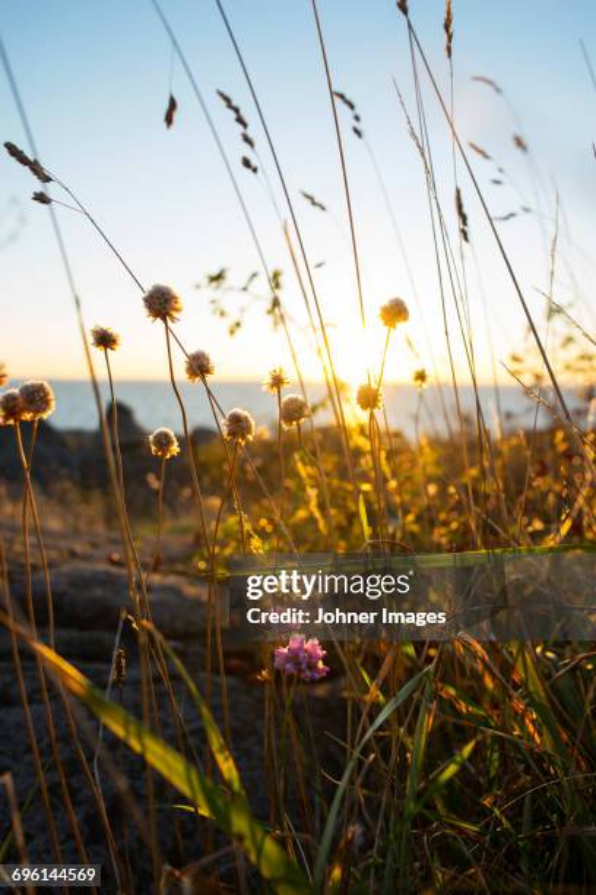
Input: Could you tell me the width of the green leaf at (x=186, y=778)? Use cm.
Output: 1.0 cm
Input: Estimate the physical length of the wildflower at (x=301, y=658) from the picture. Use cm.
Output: 2.4 cm
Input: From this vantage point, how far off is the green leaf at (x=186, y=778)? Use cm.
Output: 37.2 cm
